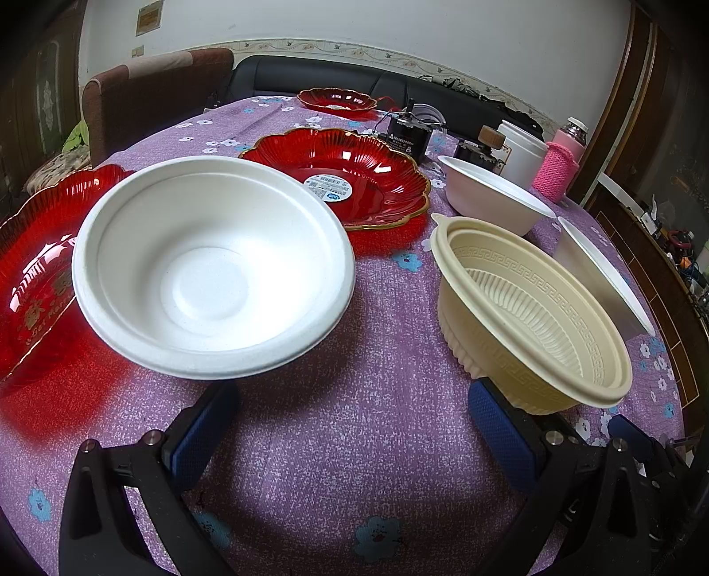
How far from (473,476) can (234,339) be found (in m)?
0.135

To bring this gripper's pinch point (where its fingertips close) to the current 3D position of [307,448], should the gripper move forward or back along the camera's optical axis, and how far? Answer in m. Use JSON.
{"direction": "back", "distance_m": 0.028}

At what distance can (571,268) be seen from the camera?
6.60 inches

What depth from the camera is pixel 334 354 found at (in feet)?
0.441

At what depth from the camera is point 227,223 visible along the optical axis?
151 millimetres

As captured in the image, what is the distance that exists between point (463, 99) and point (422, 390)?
4.970 ft

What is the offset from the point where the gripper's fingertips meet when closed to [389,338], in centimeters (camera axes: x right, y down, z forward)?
(2.0, -1.3, 1.8)

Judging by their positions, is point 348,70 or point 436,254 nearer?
point 436,254

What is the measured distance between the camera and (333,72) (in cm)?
103.4

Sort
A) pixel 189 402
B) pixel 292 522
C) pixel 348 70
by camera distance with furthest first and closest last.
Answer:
1. pixel 348 70
2. pixel 189 402
3. pixel 292 522

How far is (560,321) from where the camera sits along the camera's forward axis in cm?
16.2

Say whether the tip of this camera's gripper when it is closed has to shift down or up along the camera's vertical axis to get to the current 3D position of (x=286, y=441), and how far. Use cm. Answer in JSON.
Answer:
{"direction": "down", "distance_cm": 2.6}

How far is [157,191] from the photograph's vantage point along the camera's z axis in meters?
0.113

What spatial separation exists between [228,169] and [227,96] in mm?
1548

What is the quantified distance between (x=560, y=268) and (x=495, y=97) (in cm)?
163.0

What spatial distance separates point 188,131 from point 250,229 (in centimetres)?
30.2

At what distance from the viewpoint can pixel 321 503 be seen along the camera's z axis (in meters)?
0.088

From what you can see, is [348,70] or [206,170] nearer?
[206,170]

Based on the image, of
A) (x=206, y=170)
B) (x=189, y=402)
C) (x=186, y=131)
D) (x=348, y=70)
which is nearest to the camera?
(x=189, y=402)

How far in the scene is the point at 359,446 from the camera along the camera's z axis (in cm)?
10.8

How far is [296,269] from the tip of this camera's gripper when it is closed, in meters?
0.058

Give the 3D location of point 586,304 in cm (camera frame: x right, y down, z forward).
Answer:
(17.0, 0.5, 14.5)

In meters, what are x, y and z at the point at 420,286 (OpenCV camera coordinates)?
(0.045, -0.008, 0.179)

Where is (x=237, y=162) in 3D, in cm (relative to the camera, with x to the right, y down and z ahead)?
(-7.0, -8.2, 13.9)

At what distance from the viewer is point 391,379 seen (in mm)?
133

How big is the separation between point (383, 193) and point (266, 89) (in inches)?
55.83

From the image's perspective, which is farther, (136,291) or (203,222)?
(203,222)
